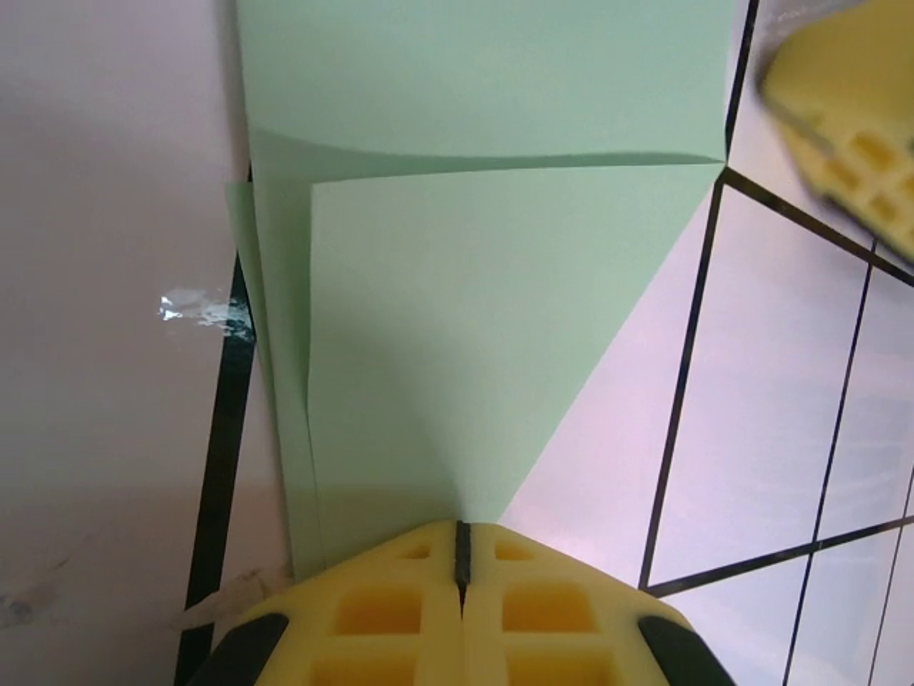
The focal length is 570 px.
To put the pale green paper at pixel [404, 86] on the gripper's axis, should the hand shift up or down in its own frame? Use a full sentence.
In the gripper's own frame, pointing straight at the pale green paper at pixel [404, 86] requires the gripper to move up.

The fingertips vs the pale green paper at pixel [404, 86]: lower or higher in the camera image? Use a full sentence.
The fingertips are lower in the camera image.

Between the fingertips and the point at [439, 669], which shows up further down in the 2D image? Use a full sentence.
In the 2D image, the point at [439, 669] appears further down.

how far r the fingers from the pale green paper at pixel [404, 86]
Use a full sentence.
The gap between the jaw tips and the pale green paper at pixel [404, 86] is about 2.8 in.

